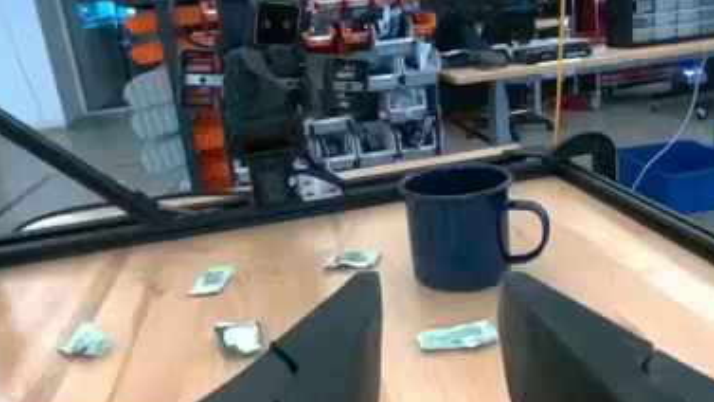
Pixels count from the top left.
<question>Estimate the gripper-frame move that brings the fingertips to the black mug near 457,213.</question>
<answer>5.4 cm to the right, 13.7 cm down, 36.6 cm forward</answer>
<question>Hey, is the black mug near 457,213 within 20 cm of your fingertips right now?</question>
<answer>no</answer>
